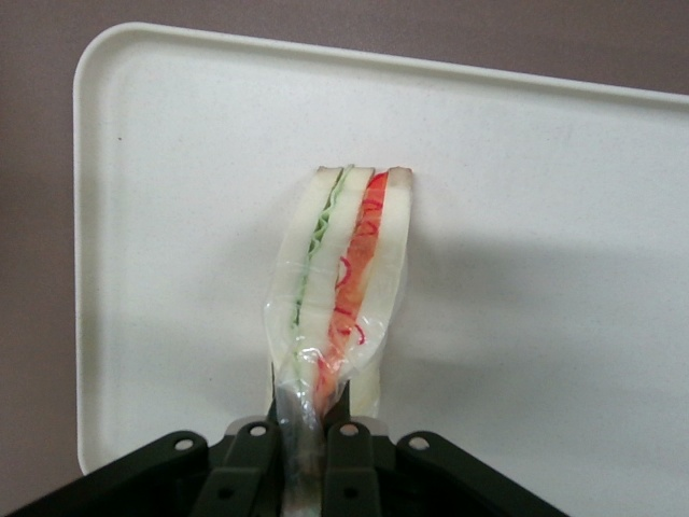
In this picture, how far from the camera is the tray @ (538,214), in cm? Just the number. 20.1
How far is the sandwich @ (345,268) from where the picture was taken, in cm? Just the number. 15.7
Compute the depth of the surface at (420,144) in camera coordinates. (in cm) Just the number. 19.9
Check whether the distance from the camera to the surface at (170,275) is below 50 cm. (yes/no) Yes.
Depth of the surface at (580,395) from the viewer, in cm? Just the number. 21.8
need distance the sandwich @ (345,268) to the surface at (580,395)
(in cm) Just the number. 15.4
